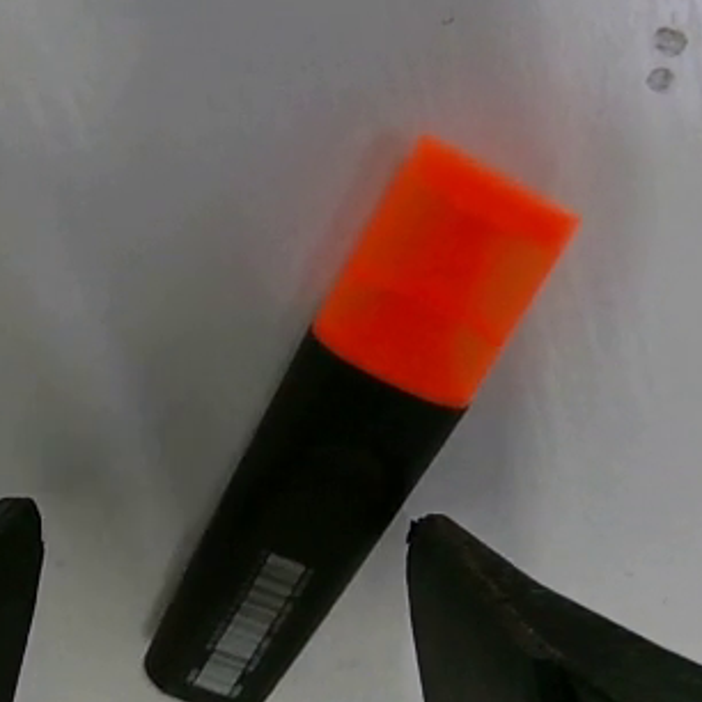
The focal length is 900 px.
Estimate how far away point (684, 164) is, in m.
0.134
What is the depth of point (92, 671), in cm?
17.4
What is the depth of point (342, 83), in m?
0.129
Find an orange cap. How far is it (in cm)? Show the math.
Location: (453, 258)
Edges: (385, 379), (499, 175)
Apparent span = √((499 - 385)² + (379 - 175)²) = 234 px
True span ≈ 3.2 cm
Depth = focal length · true span / apparent span = 900 · 3.2 / 234 = 12.3 cm
